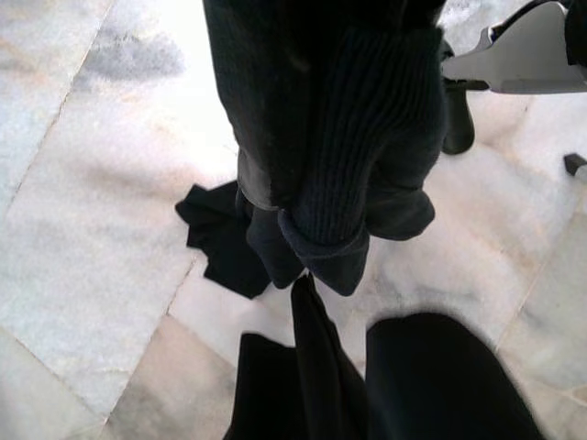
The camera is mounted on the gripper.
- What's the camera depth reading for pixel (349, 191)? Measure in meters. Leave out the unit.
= 0.072
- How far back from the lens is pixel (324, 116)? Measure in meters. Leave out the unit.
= 0.069
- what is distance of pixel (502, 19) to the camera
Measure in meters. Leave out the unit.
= 0.586
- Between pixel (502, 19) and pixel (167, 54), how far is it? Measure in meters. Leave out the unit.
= 0.538
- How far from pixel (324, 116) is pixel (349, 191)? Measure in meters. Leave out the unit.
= 0.015
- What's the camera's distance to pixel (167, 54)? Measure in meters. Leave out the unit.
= 0.574
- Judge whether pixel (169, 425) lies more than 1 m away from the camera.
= Nope
